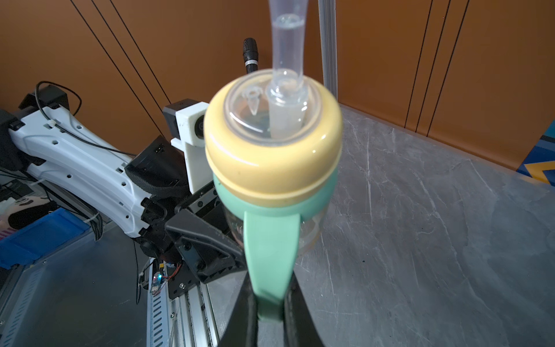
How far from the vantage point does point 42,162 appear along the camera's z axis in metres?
0.282

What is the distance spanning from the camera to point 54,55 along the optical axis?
46.2 cm

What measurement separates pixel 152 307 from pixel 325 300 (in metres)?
0.384

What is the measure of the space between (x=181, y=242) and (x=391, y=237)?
41.8 centimetres

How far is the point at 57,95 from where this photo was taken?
0.282m

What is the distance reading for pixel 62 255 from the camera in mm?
633

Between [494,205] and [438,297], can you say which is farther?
[494,205]

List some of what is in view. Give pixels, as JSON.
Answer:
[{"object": "clear straw", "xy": [286, 45]}, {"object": "mint-green ring", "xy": [272, 240]}]

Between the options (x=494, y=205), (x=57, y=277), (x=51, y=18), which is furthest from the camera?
(x=57, y=277)

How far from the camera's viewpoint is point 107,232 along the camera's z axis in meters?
0.653

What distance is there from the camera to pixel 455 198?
1.434ft

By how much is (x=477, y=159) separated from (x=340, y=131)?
65.0cm

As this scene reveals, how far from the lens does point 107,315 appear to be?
0.454 m

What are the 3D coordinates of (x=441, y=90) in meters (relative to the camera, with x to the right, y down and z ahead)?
(0.464, -0.201, 0.528)

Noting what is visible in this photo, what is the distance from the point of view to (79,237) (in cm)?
66.8

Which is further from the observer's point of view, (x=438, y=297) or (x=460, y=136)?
(x=460, y=136)

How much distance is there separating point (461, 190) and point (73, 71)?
97.8cm

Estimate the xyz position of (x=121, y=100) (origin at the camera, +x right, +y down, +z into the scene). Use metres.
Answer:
(-0.434, -0.186, 0.561)
